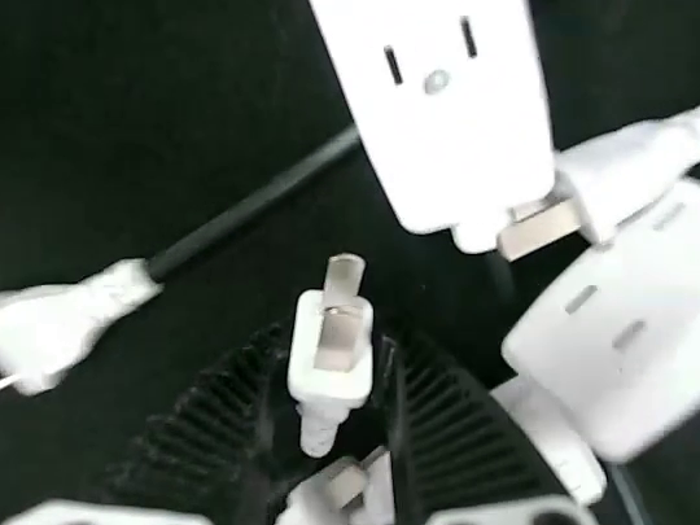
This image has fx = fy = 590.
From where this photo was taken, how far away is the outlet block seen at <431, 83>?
91 millimeters from the camera.
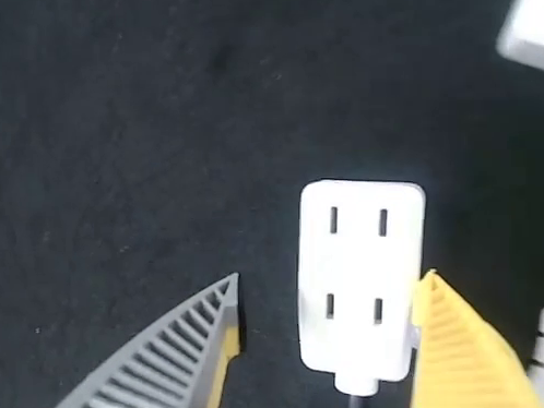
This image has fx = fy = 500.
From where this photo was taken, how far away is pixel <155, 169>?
159 millimeters from the camera.
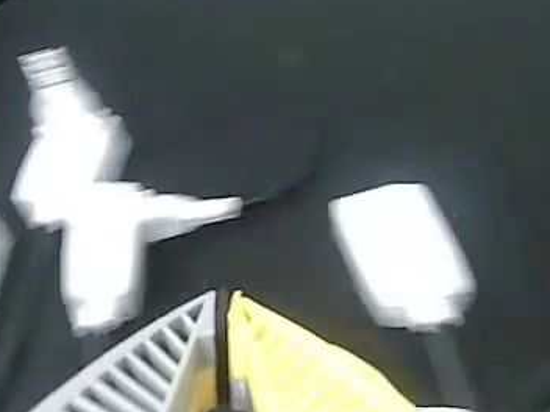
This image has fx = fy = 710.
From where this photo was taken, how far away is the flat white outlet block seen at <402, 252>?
249 millimeters from the camera.
